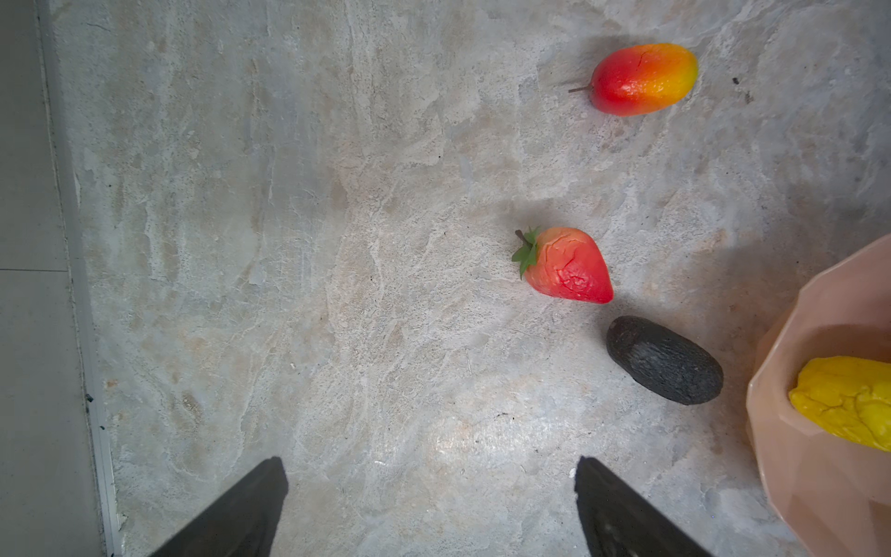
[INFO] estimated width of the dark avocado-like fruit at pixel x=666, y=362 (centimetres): 4.7
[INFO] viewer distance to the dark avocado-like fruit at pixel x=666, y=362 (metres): 0.243
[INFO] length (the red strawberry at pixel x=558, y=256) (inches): 2.9
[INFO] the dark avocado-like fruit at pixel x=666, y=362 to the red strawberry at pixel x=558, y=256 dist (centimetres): 11.8
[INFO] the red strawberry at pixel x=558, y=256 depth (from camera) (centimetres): 23.0
